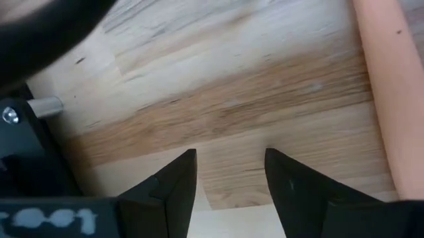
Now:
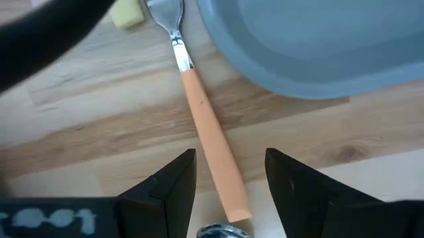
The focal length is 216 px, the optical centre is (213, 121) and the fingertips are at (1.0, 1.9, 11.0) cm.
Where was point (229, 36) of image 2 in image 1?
out of view
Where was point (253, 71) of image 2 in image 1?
out of view
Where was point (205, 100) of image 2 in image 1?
[404, 29]
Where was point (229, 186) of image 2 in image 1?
out of view
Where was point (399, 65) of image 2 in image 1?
out of view
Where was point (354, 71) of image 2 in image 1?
out of view
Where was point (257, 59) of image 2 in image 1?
out of view
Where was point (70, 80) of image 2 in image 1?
[163, 32]
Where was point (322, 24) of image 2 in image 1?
out of view
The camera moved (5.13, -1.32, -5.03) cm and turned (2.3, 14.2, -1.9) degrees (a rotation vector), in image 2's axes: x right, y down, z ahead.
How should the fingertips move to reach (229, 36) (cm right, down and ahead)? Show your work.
Same point in image 1: out of view, so can't triangulate
Depth by eye: about 11.5 cm
Right of the camera = (x - centre x) * depth / focal length = (229 - 213) * 11.5 / 216 = 0.9 cm
Down from the camera = (y - centre y) * depth / focal length = (36 - 121) * 11.5 / 216 = -4.5 cm
Offset = (right, down, depth) - fingertips = (0.9, -4.5, 11.5) - (1.0, 1.9, 11.0) = (-0.1, -6.4, 0.5) cm
Between the fingers? no
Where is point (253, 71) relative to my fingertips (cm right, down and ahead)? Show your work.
Same point in image 1: out of view, so can't triangulate
Depth by eye: about 11.8 cm
Right of the camera = (x - centre x) * depth / focal length = (253 - 213) * 11.8 / 216 = 2.2 cm
Down from the camera = (y - centre y) * depth / focal length = (71 - 121) * 11.8 / 216 = -2.7 cm
Offset = (right, down, depth) - fingertips = (2.2, -2.7, 11.8) - (1.0, 1.9, 11.0) = (1.2, -4.6, 0.8) cm
Between the fingers? no
